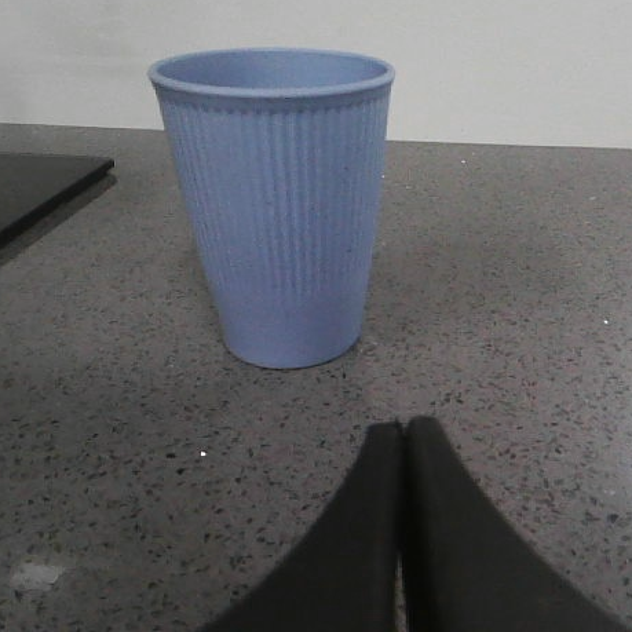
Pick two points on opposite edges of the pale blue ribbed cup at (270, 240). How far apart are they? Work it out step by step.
Real size: about 12.5 cm
Edges: (270, 48), (270, 368)
Size in pixels = 368 - 48 = 320 px
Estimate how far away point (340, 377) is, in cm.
25.5
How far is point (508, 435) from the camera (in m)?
0.229
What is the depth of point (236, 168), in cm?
21.2
